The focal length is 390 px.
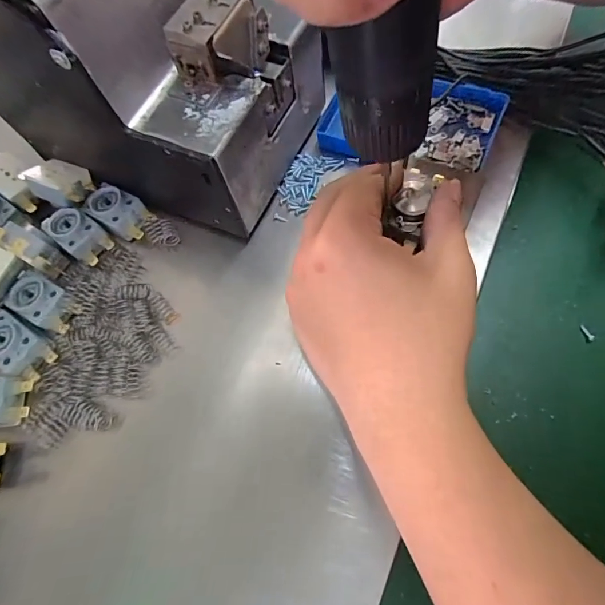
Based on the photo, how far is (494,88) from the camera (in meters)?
0.266

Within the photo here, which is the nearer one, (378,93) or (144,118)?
(378,93)

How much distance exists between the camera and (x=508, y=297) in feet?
0.827

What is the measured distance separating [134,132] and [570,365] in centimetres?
27.8

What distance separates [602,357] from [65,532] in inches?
16.41

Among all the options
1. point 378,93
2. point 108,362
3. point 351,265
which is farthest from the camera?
point 108,362

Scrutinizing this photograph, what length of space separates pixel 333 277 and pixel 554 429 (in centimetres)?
16.4

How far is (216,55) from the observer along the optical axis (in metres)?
0.193

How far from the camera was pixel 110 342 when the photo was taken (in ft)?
0.787

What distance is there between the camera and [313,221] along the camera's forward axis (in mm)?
188

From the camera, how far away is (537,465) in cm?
21.5

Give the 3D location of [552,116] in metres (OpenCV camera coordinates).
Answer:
(0.166, -0.124, 0.262)

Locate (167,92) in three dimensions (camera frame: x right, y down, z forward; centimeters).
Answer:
(-7.2, -11.2, 21.0)

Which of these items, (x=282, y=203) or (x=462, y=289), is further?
(x=282, y=203)

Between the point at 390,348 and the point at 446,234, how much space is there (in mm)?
71

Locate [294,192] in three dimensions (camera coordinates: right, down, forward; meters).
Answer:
(-0.005, -0.076, 0.273)

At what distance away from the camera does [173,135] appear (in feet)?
0.653

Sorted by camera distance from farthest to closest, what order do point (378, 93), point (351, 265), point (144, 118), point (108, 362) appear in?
point (108, 362)
point (144, 118)
point (351, 265)
point (378, 93)

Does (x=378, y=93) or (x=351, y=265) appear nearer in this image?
(x=378, y=93)

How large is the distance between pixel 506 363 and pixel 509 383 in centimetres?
1.2

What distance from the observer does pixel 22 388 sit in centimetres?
23.5

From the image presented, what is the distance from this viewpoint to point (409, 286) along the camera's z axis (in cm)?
16.8

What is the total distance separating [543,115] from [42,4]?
0.934 ft
